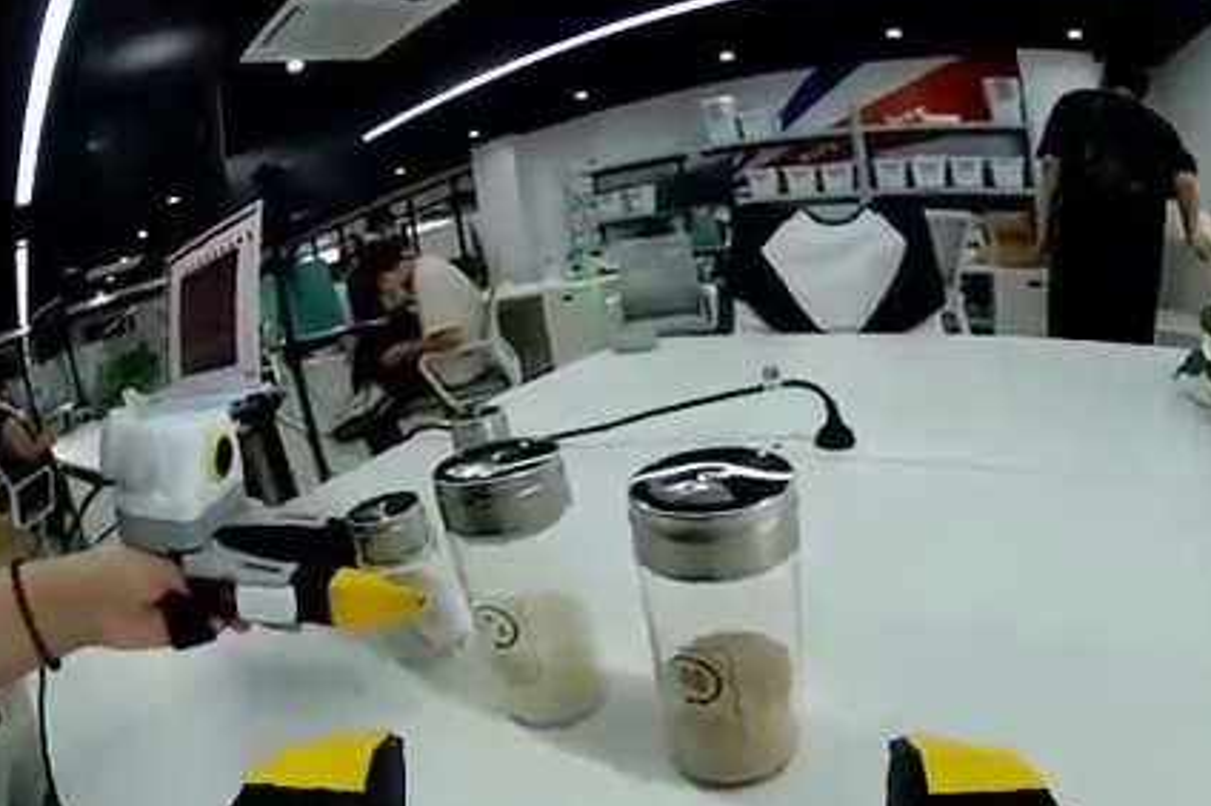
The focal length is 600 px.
To grasp the shiny metal shaker lid at <712, 510>, the gripper must open about 4.8 cm.
The camera is separated from the shiny metal shaker lid at <712, 510> by 16.6 cm.
